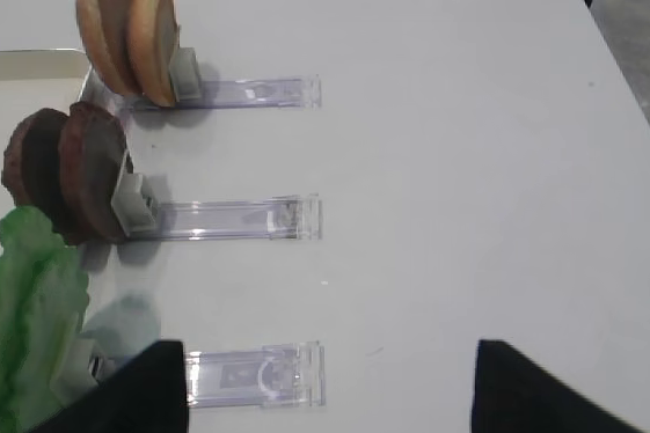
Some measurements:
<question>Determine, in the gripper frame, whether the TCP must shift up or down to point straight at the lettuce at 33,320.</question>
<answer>down</answer>
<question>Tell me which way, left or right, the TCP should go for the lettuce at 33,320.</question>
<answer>left</answer>
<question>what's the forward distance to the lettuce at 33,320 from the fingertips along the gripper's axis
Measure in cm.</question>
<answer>10.5 cm</answer>
